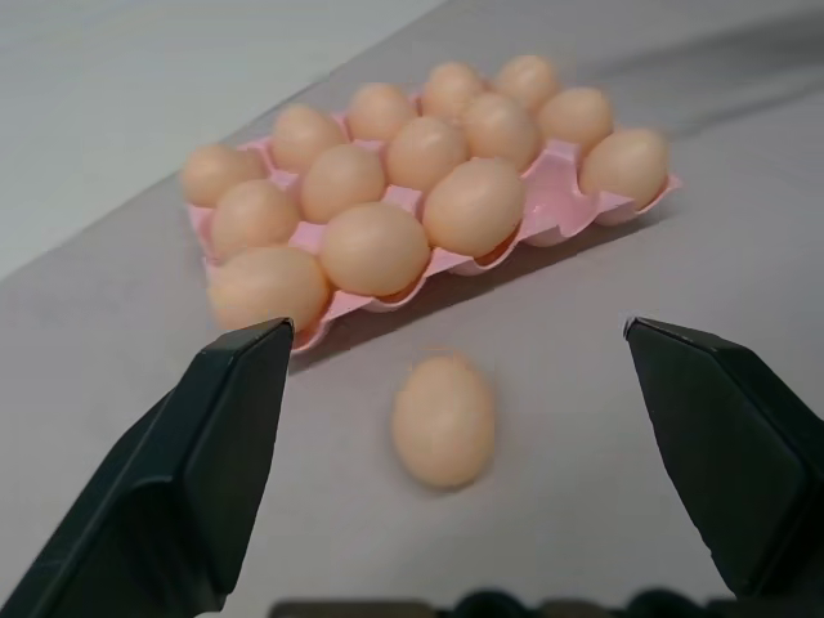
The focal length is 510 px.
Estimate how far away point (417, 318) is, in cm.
23.2
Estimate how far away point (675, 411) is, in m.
0.087
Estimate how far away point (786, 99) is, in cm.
33.1
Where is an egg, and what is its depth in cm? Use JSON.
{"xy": [444, 404], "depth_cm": 16.5}
